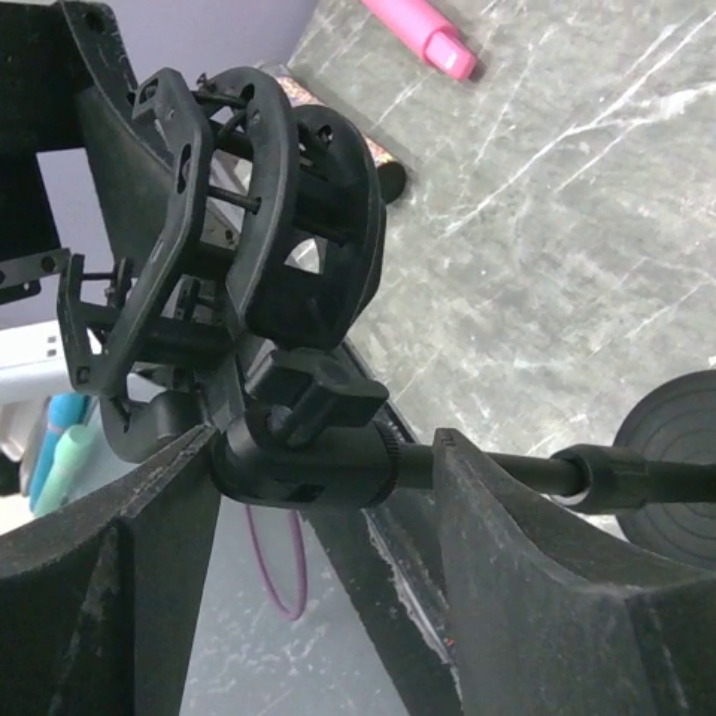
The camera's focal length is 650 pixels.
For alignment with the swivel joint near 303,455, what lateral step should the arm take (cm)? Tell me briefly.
0.4 centimetres to the left to line up with the swivel joint near 303,455.

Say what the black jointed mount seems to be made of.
It seems to be made mostly of black plastic.

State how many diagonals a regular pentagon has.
A regular pentagon has five diagonals.

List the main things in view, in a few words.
Gripper fingers, black jointed mount, rod, round black disc, pink capped item, purple loop, marbled surface

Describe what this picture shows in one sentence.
A close-up view past two dark gripper fingers shows a black jointed mount with a clamp knob and a rod, in front of a grey marble-patterned surface with a pink capped item on it.

